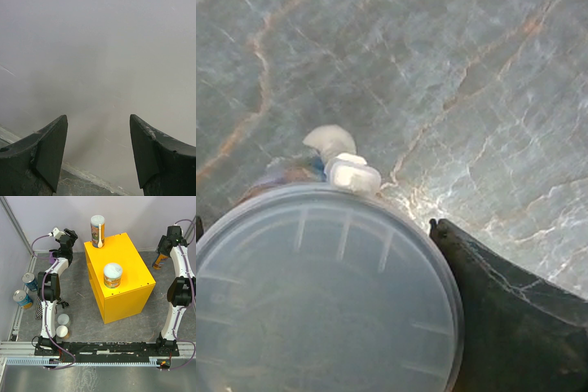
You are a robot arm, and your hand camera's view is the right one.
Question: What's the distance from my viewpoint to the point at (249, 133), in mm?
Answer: About 310mm.

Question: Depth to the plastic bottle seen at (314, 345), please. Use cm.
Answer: About 10.6cm.

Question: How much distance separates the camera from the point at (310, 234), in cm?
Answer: About 10.9cm.

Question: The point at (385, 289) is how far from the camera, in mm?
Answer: About 110mm.

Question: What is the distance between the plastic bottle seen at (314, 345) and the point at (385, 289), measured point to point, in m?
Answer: About 0.019m.

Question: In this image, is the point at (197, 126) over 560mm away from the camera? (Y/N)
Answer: N.

